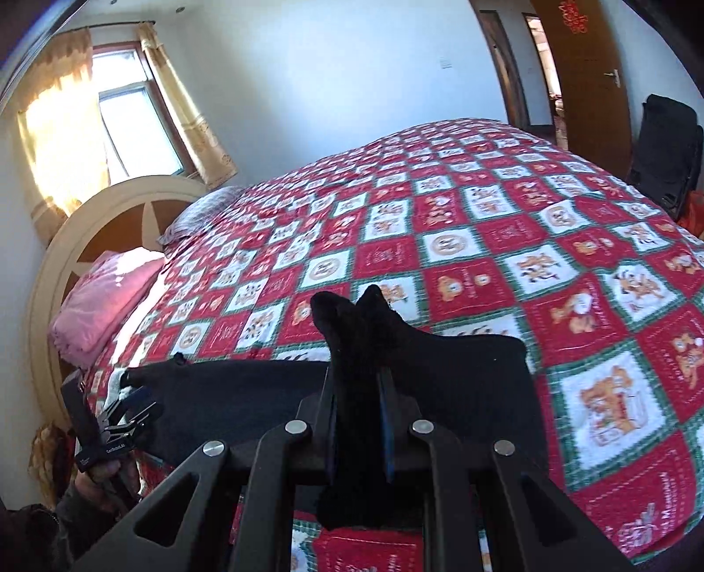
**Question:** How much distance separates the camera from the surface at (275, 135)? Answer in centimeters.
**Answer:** 204.9 cm

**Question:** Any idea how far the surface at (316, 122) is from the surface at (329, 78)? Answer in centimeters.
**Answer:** 44.4 cm

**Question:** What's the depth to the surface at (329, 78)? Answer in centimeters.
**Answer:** 167.5 cm

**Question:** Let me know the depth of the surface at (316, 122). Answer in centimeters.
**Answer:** 196.4 cm

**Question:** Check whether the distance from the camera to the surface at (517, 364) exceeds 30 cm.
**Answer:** no

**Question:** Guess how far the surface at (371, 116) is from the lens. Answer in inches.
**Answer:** 74.7 in

